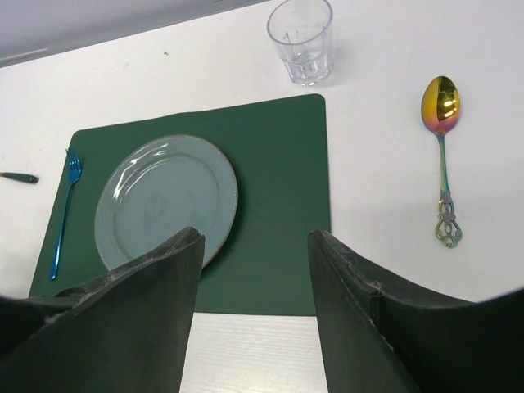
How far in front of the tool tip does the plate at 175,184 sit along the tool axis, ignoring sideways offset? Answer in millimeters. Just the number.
227

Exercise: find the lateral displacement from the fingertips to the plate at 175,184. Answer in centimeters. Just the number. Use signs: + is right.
-12.0

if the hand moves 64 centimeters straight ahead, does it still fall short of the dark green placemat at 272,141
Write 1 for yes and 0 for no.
0

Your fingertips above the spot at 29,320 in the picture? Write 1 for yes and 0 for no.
1

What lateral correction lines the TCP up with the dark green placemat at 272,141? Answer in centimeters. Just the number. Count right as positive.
1.9

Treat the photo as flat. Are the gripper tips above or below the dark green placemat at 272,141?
below

